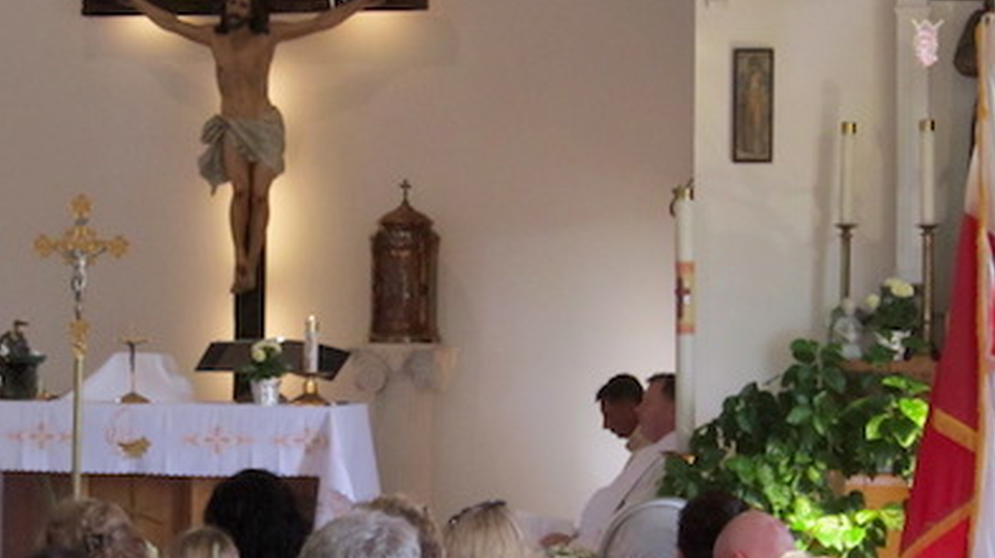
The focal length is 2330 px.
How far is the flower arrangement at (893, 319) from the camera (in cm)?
800.0
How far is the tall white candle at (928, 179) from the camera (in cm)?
799.2
